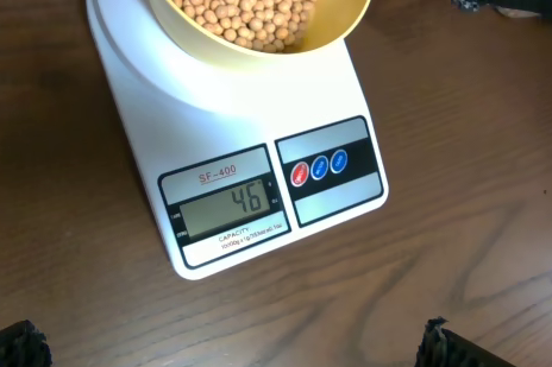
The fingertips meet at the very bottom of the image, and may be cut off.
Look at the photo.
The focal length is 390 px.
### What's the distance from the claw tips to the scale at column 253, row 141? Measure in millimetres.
Approximately 151 mm.

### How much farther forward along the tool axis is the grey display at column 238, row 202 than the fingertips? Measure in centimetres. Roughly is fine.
Approximately 13 cm.

